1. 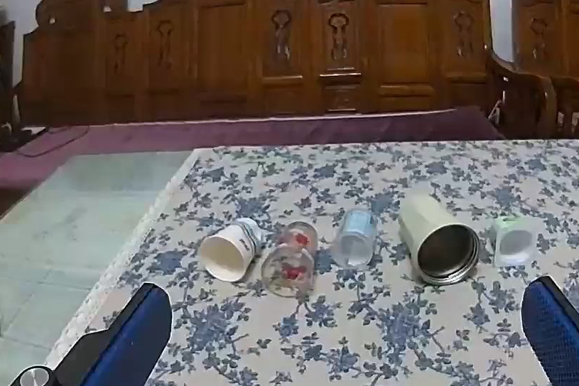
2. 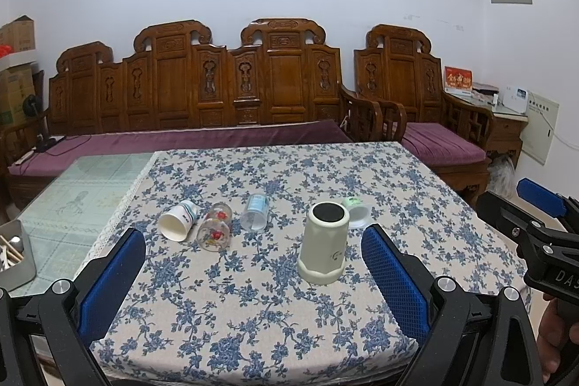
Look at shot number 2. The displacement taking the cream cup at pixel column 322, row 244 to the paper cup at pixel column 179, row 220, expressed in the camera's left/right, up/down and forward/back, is 26.6 centimeters left, 0.3 centimeters up and 13.6 centimeters forward.
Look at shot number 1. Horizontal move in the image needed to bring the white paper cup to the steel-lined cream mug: right.
